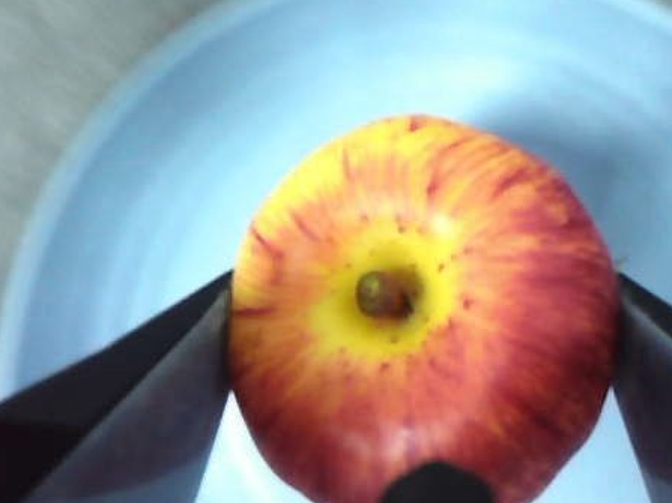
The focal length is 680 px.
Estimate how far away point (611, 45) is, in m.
0.17
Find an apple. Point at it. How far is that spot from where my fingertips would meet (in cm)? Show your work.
Where the fingertips would meet: pixel (426, 289), depth ≈ 13.4 cm
Apple: pixel (426, 289), depth ≈ 10.5 cm
Ahead = object depth - fingertip depth = 10.5 - 13.4 = -2.9 cm
Right of the fingertips ≈ 0.0 cm
Down from the fingertips ≈ -0.6 cm
Distance = sqrt(ahead^2 + right^2 + down^2) = sqrt((-2.9)^2 + 0.0^2 + (-0.6)^2) = 3.0 cm
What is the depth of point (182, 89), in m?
0.18
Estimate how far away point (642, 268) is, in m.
0.17
